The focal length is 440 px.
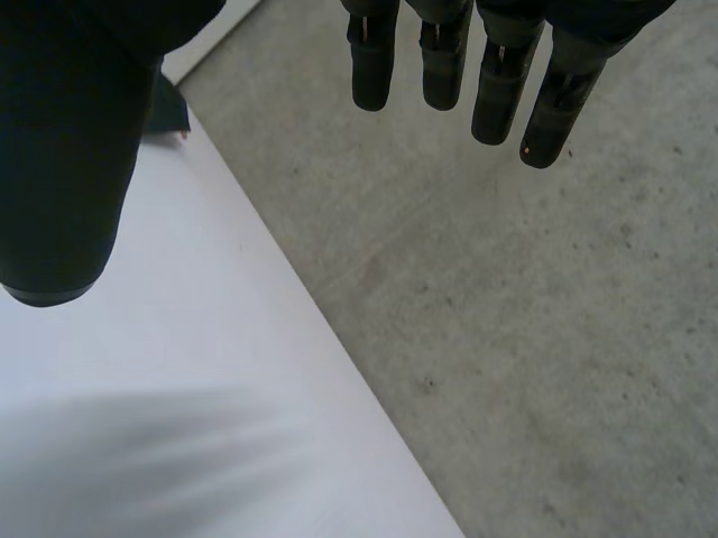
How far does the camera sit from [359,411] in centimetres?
54.3

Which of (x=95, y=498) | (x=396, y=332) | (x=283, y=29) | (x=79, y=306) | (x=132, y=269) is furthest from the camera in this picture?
(x=283, y=29)

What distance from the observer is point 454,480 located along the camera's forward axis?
0.577 metres

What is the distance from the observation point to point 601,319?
552mm

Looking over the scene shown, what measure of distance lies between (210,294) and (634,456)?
512 mm

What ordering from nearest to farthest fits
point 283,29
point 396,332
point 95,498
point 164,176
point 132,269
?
point 95,498 → point 132,269 → point 164,176 → point 396,332 → point 283,29

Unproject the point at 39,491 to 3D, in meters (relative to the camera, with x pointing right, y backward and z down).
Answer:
(-0.134, -0.187, 0.096)

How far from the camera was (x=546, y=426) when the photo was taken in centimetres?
55.0

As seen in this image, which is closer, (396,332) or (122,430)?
(122,430)

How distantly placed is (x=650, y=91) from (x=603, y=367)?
37.4 centimetres

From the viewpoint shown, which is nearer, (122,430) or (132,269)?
(122,430)

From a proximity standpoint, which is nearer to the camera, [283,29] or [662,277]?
[662,277]

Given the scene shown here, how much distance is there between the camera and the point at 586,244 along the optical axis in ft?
1.894

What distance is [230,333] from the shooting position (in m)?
0.406

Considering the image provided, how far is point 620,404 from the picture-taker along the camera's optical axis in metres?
0.526

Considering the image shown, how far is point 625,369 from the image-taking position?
0.532 meters

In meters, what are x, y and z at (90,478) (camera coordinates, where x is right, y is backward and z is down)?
(-0.126, -0.208, 0.101)

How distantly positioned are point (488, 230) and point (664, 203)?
0.217 metres

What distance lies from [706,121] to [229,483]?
0.675 metres

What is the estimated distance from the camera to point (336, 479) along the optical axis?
38.7 centimetres

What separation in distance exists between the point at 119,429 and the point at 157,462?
0.028 m

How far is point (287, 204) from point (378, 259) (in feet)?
0.650

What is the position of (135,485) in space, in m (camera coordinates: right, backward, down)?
(-0.113, -0.224, 0.113)
